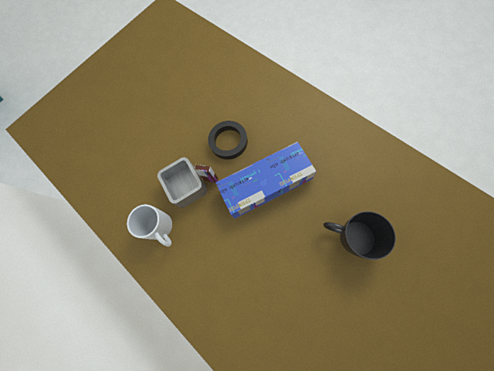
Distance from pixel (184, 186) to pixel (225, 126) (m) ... 0.21
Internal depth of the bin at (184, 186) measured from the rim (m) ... 0.05
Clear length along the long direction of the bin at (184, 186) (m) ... 0.09
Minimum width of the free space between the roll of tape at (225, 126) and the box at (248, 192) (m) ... 0.06
